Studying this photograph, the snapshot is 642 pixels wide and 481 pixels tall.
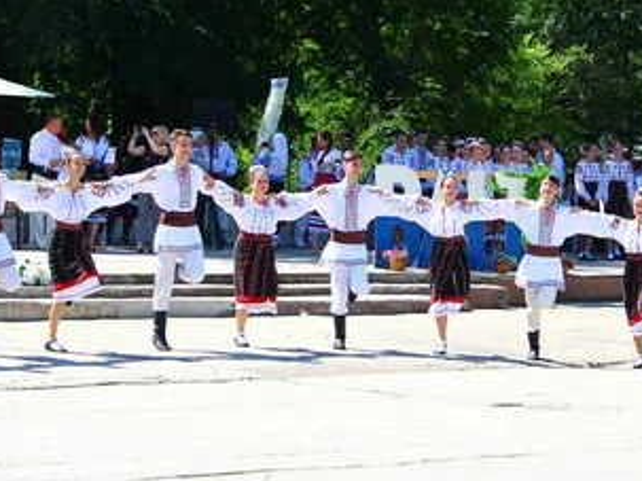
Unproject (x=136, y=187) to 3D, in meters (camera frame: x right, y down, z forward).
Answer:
(-1.80, -0.52, 19.49)

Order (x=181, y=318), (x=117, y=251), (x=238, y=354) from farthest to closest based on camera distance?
(x=117, y=251), (x=181, y=318), (x=238, y=354)

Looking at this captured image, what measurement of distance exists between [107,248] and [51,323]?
29.4ft

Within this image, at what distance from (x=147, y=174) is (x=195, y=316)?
3692mm

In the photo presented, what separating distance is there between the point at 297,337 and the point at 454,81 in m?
21.0

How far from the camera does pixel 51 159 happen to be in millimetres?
25823

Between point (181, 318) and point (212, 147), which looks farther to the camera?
point (212, 147)

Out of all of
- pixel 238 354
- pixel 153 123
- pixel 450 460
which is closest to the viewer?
pixel 450 460

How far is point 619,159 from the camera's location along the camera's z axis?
3006cm

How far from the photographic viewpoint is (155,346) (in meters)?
19.4

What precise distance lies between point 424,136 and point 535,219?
8.08 metres

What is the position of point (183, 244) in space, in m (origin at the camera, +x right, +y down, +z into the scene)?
(-1.35, 0.04, 19.59)

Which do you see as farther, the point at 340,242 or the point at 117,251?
the point at 117,251

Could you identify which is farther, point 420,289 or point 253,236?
point 420,289

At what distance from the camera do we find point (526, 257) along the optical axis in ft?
66.7

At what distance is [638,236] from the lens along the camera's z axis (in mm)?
19884

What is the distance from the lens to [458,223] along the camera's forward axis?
66.9ft

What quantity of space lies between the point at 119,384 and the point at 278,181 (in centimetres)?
1132

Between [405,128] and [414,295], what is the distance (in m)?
11.0

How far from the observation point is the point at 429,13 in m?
39.8

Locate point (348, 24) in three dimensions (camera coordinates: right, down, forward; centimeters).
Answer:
(53, -417, 3852)

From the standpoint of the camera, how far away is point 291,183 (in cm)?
3305

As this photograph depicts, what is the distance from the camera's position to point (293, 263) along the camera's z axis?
2643cm
